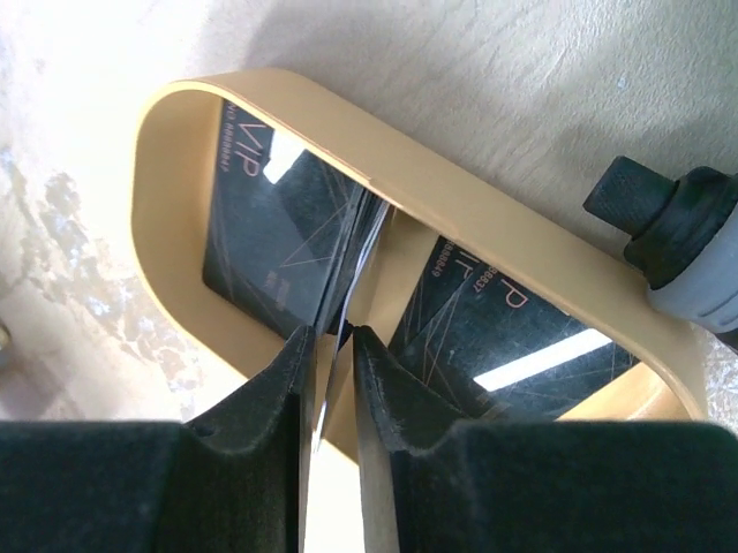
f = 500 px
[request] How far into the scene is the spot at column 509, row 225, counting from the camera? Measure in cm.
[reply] ~13.1cm.
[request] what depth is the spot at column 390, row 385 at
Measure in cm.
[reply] ~9.7cm.
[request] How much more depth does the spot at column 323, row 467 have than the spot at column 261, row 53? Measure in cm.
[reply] ~9.2cm.
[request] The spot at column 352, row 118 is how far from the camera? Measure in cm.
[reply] ~14.7cm.
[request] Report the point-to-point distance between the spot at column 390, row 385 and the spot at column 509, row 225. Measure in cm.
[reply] ~5.8cm.
